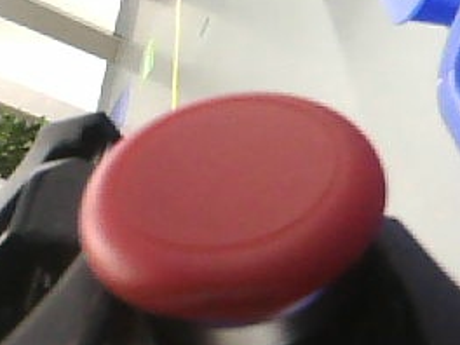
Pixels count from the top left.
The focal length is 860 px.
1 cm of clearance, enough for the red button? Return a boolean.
false
